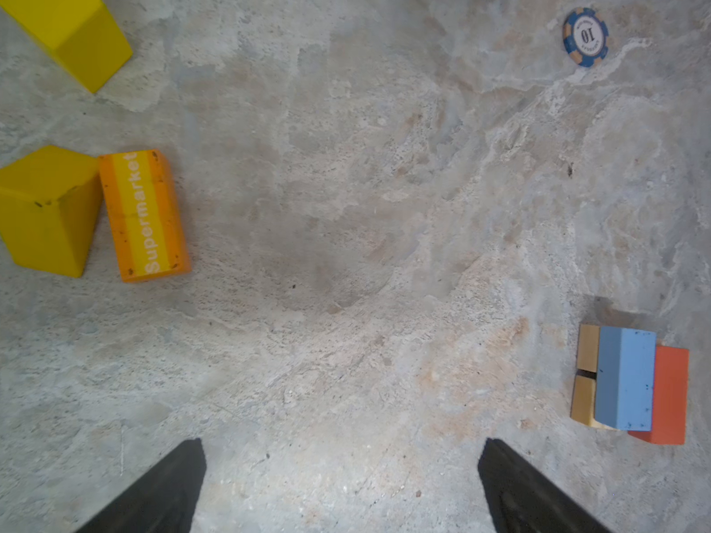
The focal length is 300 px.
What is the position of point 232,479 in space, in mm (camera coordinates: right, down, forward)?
(-68, 111, 157)

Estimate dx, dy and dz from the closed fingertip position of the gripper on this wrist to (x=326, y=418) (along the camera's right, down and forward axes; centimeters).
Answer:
(-1.3, 2.9, 8.2)

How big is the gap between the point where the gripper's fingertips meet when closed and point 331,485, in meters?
0.104

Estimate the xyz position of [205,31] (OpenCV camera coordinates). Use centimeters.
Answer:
(-8.5, -12.3, 17.2)

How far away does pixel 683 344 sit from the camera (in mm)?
251

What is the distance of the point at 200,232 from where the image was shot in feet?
0.534

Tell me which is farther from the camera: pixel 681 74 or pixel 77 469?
pixel 681 74

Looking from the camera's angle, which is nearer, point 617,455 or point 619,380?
point 619,380

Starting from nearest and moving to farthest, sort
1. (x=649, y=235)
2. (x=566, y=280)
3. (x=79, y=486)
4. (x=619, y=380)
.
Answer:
(x=79, y=486) → (x=619, y=380) → (x=566, y=280) → (x=649, y=235)

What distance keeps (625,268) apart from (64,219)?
0.356 meters

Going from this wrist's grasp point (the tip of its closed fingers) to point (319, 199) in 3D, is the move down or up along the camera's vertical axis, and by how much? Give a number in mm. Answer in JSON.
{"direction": "up", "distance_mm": 93}

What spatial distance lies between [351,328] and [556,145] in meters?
0.197

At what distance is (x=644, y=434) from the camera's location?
201 mm

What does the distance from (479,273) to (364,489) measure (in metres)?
0.148

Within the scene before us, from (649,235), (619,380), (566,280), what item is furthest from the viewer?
(649,235)

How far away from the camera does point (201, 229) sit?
0.534 ft

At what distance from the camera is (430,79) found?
0.207m

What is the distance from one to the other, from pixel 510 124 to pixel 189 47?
0.685 feet

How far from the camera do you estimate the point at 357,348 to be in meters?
0.181

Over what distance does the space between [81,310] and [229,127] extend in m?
0.119

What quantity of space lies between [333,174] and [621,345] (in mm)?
214

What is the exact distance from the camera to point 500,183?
0.215m

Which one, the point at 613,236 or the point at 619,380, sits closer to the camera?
the point at 619,380

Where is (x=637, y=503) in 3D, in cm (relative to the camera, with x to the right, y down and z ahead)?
(21.7, 17.0, 22.9)

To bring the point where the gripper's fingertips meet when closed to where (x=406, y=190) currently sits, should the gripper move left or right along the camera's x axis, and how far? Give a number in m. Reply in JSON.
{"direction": "right", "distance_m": 0.037}

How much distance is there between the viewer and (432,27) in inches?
8.25

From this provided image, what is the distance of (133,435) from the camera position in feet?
0.482
